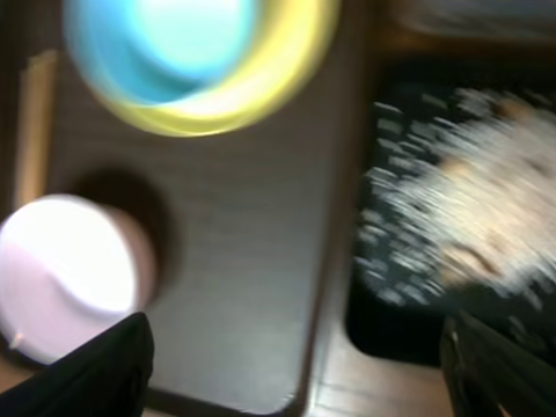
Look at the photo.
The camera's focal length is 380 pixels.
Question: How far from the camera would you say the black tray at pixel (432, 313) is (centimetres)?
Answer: 26.0 centimetres

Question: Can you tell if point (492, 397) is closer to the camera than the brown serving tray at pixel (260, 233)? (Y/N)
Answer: Y

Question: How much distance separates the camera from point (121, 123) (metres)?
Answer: 0.300 metres

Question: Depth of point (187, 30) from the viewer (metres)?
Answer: 0.276 metres

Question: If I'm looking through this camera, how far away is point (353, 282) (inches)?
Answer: 10.6 inches

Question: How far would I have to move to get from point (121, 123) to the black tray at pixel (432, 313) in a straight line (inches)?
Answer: 10.8 inches

